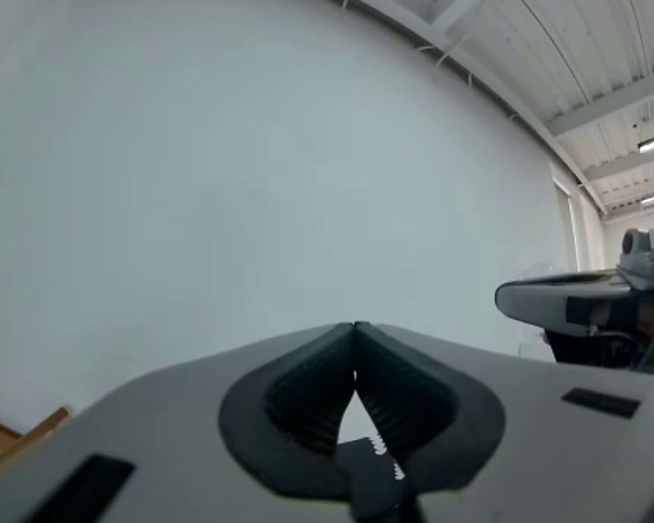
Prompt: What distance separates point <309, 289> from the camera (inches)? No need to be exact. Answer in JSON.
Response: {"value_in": 29}

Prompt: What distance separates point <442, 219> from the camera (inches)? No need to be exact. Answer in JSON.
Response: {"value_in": 40}

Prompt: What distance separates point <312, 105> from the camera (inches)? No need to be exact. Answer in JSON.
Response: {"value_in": 30}

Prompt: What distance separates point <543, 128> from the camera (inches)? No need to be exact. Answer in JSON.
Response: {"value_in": 54}

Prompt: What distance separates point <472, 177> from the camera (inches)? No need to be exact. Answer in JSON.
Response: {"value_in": 45}

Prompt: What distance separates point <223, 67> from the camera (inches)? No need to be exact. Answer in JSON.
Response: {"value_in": 25}

